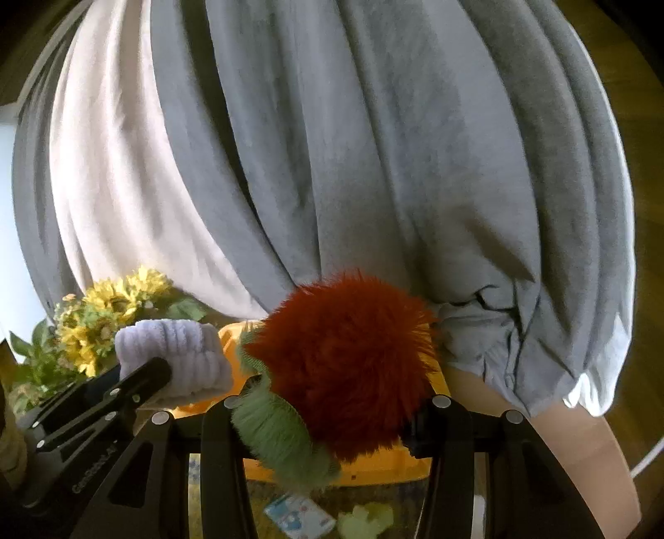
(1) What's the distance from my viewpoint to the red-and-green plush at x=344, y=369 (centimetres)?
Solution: approximately 7.5 centimetres
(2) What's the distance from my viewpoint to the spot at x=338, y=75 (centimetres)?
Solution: approximately 23.2 centimetres
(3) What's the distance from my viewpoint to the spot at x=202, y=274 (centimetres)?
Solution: approximately 45.9 centimetres
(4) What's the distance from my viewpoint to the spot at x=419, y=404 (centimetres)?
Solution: approximately 7.6 centimetres
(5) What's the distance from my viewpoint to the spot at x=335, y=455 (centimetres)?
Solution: approximately 7.0 centimetres
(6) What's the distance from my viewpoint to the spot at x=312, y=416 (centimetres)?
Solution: approximately 7.1 centimetres
